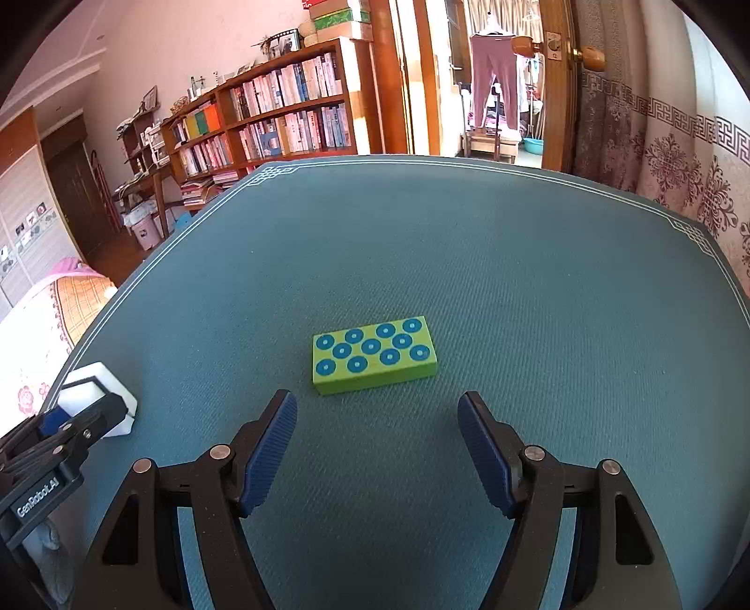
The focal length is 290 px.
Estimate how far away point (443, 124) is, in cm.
204.3
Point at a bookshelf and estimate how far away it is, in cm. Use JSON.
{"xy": [357, 119], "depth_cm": 98.2}
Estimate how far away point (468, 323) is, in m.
0.16
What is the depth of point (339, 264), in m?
0.22
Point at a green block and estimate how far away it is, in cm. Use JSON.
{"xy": [389, 352], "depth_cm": 14.2}
